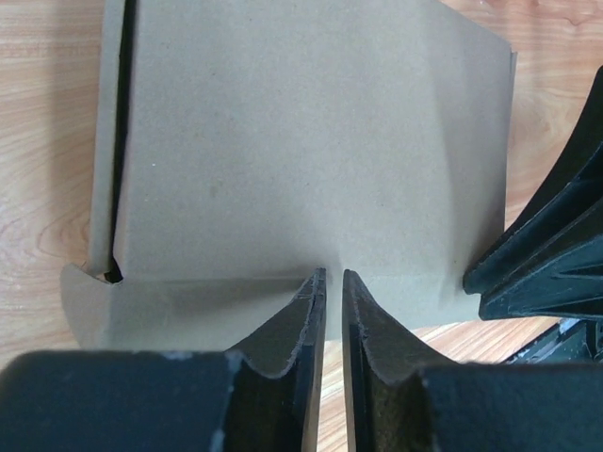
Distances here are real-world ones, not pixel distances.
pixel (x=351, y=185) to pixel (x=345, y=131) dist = 0.9 inches.
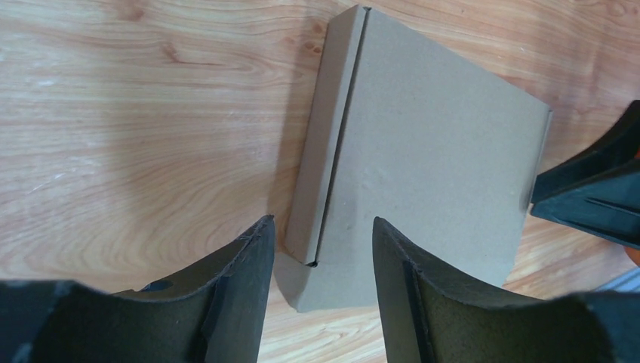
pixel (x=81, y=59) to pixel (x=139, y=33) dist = 1.0 inches.
